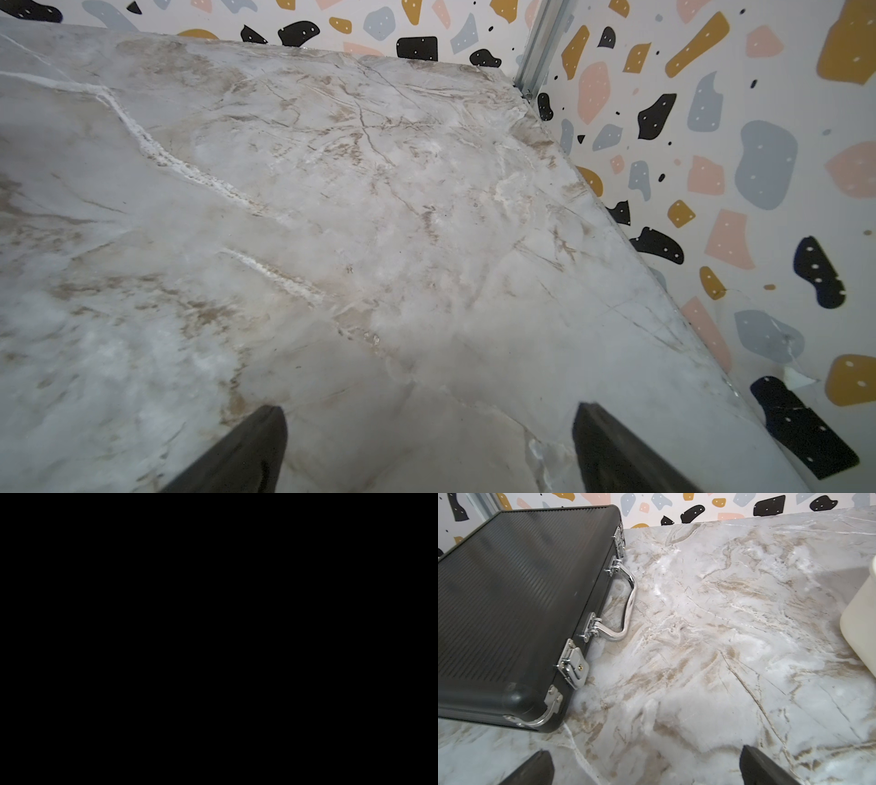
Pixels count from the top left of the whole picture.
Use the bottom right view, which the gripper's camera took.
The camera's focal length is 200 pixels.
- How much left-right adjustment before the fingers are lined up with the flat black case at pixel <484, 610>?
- Probably 15 centimeters to the left.
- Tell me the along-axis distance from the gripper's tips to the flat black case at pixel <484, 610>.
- That'd be 11 centimeters.
